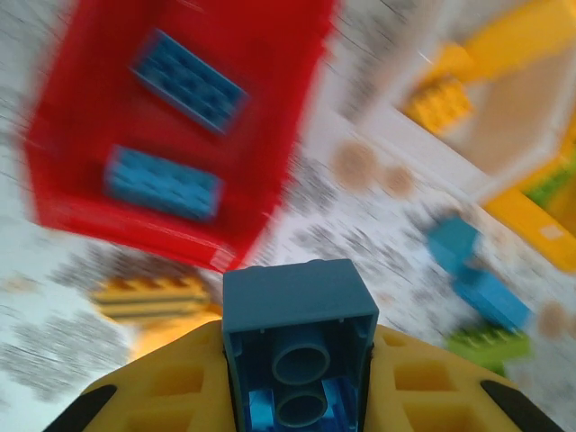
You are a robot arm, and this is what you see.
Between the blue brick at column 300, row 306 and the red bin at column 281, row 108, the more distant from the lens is the red bin.
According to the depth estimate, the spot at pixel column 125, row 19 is 8 in from the camera.
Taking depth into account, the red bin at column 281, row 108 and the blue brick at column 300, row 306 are 6 in apart.
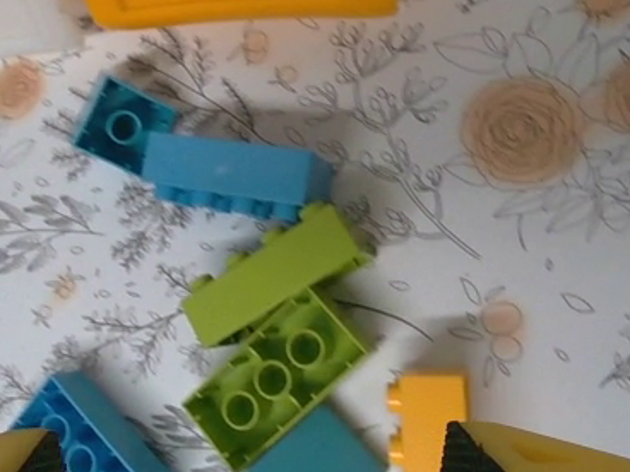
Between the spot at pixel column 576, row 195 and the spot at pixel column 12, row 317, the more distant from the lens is the spot at pixel column 12, row 317.
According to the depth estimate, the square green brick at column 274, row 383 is 9 in from the camera.
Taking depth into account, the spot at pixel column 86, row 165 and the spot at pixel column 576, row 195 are 8 in apart.
